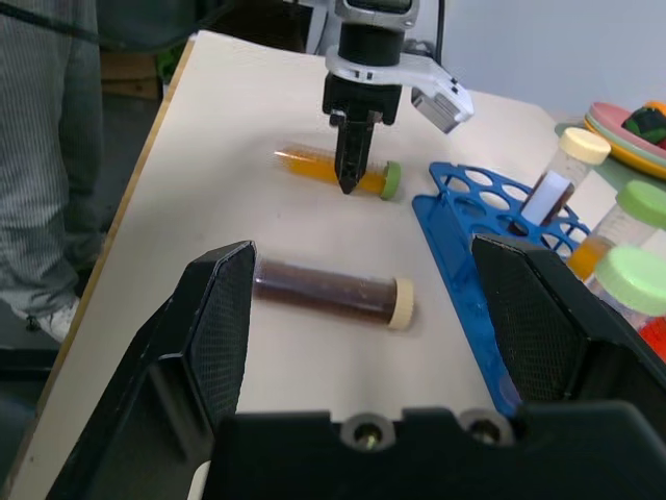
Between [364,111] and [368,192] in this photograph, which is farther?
[368,192]

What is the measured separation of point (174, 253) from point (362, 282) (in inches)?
4.97

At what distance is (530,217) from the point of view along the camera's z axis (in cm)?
32.5

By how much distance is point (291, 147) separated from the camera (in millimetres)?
399

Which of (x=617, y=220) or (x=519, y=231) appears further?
(x=519, y=231)

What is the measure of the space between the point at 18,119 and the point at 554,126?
85.8 centimetres

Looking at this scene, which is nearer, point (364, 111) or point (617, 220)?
point (617, 220)

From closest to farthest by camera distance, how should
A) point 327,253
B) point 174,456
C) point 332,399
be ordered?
point 174,456
point 332,399
point 327,253

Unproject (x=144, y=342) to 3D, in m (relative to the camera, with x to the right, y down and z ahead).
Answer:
(-0.029, 0.015, 0.065)

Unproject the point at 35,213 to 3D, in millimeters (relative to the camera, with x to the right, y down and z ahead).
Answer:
(-544, -68, 767)

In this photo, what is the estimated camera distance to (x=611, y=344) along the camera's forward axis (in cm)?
6.2

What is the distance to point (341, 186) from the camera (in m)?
0.361

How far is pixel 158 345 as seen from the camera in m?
0.062

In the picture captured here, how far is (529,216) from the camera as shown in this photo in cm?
32.5

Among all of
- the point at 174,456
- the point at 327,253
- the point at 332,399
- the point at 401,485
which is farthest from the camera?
the point at 327,253

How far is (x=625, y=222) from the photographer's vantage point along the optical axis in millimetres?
248

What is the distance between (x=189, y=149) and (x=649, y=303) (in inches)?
13.52

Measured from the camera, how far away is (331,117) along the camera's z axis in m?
0.324

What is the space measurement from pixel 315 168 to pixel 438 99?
0.397 ft

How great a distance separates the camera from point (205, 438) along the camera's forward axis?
2.74 inches

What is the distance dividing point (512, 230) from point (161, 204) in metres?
0.270

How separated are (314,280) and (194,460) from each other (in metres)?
0.179

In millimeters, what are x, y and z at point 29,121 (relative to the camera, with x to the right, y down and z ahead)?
(-487, -209, 673)
